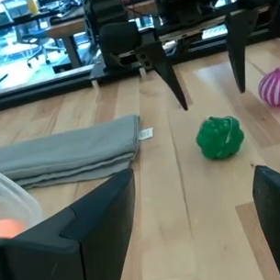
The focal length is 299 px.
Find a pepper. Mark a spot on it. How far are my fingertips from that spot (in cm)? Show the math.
Where the fingertips would meet: at (192, 181), depth ≈ 11.0 cm
Pepper: at (221, 137), depth ≈ 31.9 cm
Ahead = object depth − fingertip depth = 31.9 − 11.0 = 20.9 cm
Right of the fingertips ≈ 5.1 cm
Down from the fingertips ≈ -1.0 cm
Distance = √(ahead² + right² + down²) = √(20.9² + 5.1² + (-1.0)²) = 21.5 cm
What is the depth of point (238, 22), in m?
0.295
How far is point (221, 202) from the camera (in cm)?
28.2
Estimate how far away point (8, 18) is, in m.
3.384
